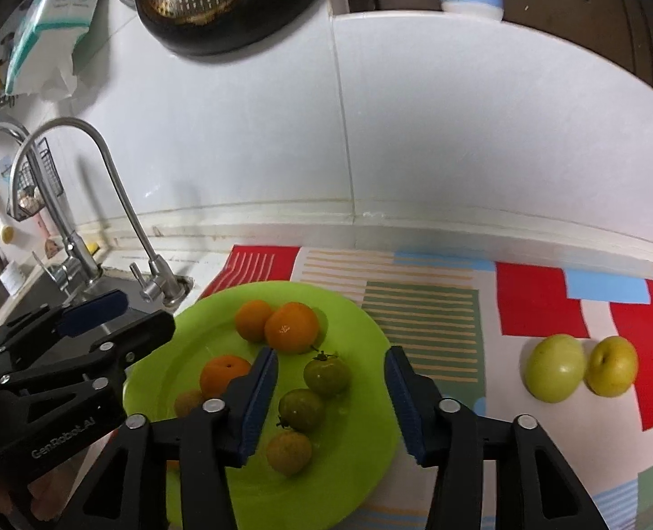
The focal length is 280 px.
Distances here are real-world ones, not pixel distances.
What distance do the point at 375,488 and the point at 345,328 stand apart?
0.119m

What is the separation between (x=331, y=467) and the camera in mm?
129

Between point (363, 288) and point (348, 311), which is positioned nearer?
point (348, 311)

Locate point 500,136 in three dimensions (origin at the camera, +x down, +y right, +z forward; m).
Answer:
(-0.115, 0.152, 0.190)

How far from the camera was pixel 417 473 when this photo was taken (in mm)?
125

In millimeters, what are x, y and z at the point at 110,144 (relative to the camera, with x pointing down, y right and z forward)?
(-193, -336, 304)

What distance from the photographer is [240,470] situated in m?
0.136

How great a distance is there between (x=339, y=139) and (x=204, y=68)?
16.7 cm

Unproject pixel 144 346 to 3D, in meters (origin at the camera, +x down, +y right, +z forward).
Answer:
(0.039, -0.092, 0.113)

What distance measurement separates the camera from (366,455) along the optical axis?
0.129m

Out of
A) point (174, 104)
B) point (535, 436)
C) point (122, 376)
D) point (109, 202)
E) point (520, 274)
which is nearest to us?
point (535, 436)

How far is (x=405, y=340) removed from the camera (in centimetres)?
20.5

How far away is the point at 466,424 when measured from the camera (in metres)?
0.059

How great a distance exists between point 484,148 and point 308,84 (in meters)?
0.167

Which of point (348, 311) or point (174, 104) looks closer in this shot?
point (348, 311)

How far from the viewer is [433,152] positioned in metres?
0.222

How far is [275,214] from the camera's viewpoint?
309 millimetres

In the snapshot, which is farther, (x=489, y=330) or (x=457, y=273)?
(x=457, y=273)

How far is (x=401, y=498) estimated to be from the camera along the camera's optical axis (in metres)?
0.114

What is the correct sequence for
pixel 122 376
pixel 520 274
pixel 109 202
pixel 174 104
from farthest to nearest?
pixel 109 202 → pixel 174 104 → pixel 520 274 → pixel 122 376

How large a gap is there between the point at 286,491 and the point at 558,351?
19.4cm

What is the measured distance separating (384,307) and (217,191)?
0.240 metres

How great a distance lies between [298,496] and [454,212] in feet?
0.879
